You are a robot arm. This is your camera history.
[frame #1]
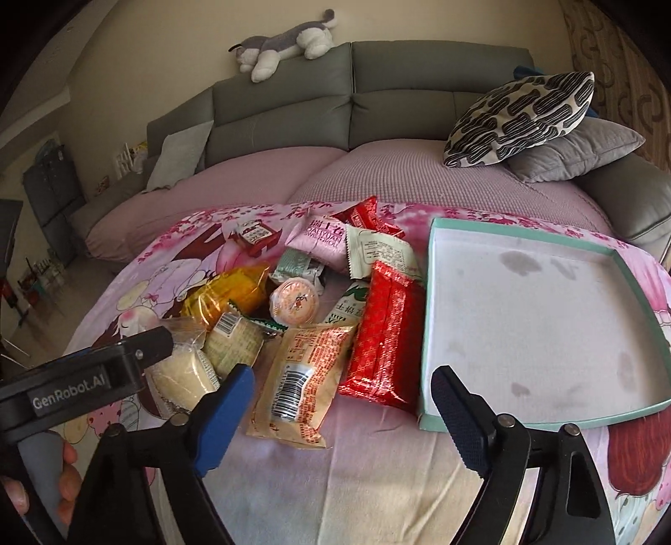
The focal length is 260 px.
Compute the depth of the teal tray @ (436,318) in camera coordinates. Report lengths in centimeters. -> 21.4 centimeters
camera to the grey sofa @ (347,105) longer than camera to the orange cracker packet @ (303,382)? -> yep
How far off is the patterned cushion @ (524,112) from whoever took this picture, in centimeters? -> 30.4 centimeters
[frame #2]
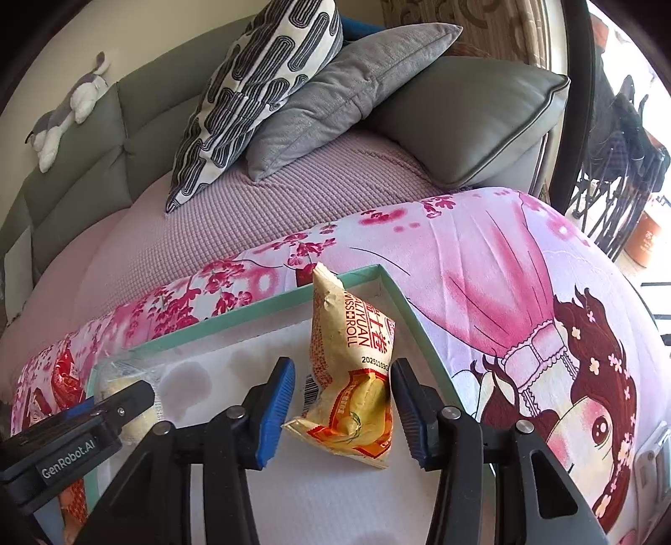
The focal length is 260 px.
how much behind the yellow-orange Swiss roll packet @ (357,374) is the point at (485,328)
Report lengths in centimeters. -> 5.3 centimeters
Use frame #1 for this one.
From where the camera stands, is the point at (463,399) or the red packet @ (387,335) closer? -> the point at (463,399)
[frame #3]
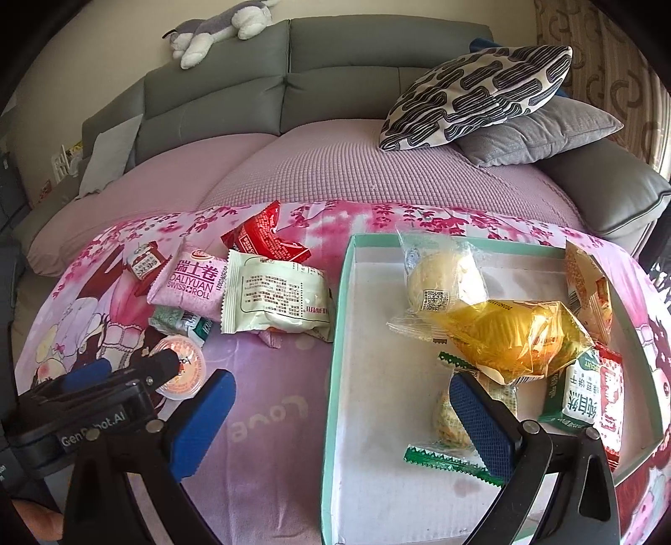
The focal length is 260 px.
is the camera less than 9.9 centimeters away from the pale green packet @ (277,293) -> nope
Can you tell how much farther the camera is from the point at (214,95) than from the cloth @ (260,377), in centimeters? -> 51.4 centimeters
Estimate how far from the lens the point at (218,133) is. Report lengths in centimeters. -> 73.3 centimeters
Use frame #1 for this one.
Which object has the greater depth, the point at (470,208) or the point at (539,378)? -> the point at (470,208)
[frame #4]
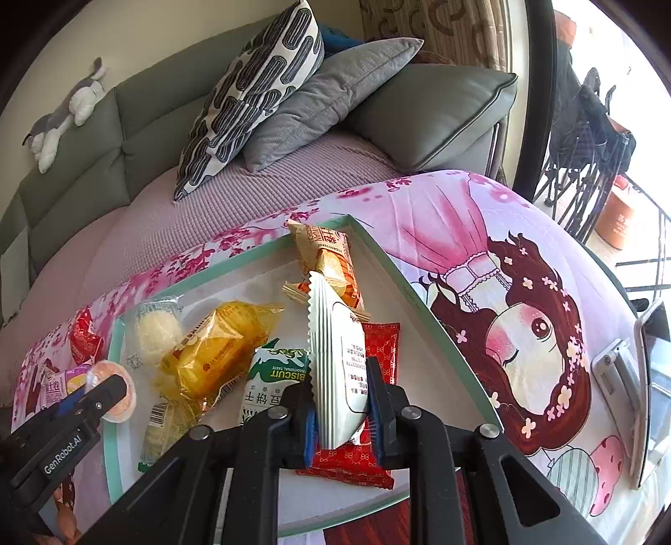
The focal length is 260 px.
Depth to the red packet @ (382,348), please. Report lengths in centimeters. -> 17.5 centimeters
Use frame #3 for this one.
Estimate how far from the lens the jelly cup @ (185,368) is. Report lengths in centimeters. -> 15.9 centimeters
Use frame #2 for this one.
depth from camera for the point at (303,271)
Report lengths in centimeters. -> 21.6 centimeters
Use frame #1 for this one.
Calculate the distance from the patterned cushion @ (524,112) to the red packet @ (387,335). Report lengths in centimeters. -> 51.3 centimeters
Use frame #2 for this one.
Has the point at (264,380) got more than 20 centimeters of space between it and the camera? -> nope
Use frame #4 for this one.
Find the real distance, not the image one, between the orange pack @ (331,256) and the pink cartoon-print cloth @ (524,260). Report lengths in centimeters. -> 19.7 centimeters
